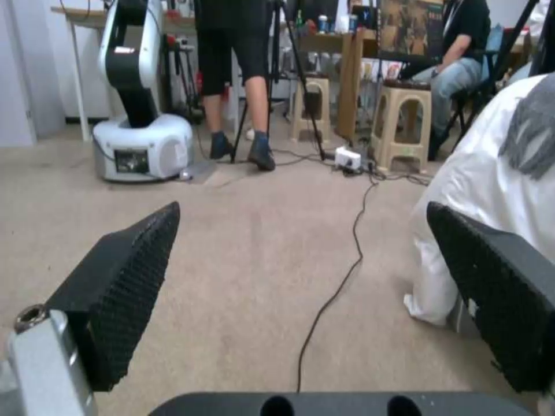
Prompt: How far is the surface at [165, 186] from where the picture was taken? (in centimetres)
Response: I'd say 156.5 centimetres.

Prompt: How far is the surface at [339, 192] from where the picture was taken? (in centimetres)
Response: I'd say 159.6 centimetres.

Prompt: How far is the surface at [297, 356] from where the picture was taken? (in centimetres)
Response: I'd say 72.9 centimetres.

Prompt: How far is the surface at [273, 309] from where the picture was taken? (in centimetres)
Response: I'd say 85.8 centimetres.

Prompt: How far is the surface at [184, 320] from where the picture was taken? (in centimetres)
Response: I'd say 80.9 centimetres.

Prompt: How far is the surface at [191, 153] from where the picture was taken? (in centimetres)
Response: I'd say 175.3 centimetres.

